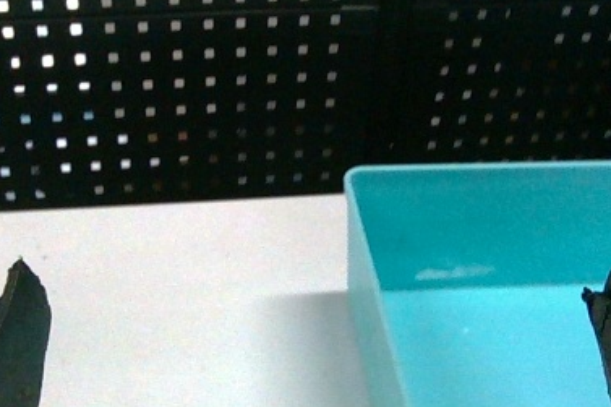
In the camera picture, the jaws need to travel toward the box near <454, 328> by going down.
To bring the tool in line with the box near <454, 328>, nudge it right.
Only counting the approach direction, the box near <454, 328> is forward of the fingertip plane by 232 millimeters.
